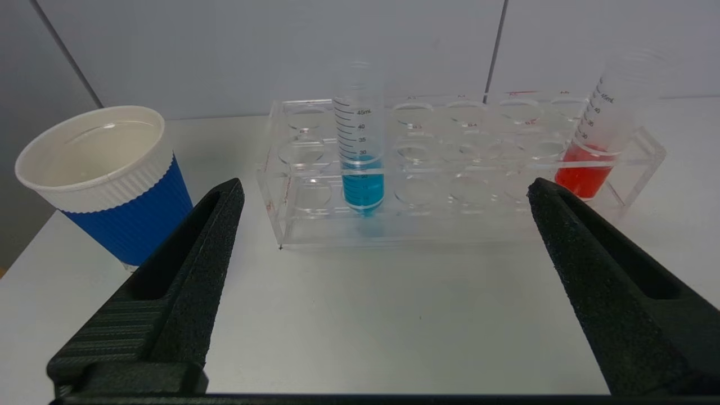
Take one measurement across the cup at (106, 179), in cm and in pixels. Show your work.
Physical size ≈ 8.6 cm
Opposite edges: (73, 221), (160, 114)
Size in the image = √((160 − 73)² + (221 − 114)²) = 138 px
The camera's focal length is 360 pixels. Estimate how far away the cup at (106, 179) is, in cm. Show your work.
Depth = focal length × physical size ÷ size in the image = 360 × 8.6 ÷ 138 = 22.4 cm
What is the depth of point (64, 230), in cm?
31.3
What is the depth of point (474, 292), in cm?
24.6
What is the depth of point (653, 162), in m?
0.323
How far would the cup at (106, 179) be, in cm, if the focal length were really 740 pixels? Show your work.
Depth = focal length × physical size ÷ size in the image = 740 × 8.6 ÷ 138 = 46.1 cm
